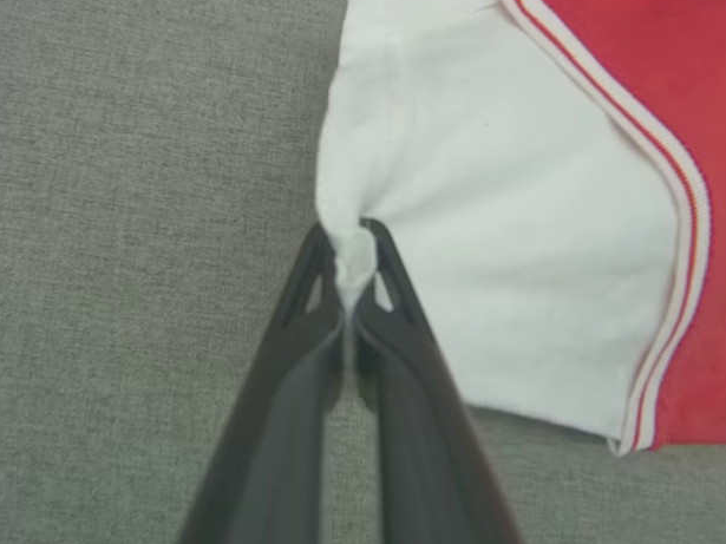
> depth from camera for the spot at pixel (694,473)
197 mm.
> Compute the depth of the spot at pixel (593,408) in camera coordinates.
187 mm.
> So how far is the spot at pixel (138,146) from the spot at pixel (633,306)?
164 mm.
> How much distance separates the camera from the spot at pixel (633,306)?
187 mm.
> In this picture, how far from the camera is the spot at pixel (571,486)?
188 mm.
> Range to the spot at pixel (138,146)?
176 mm.
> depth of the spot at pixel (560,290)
179 mm.
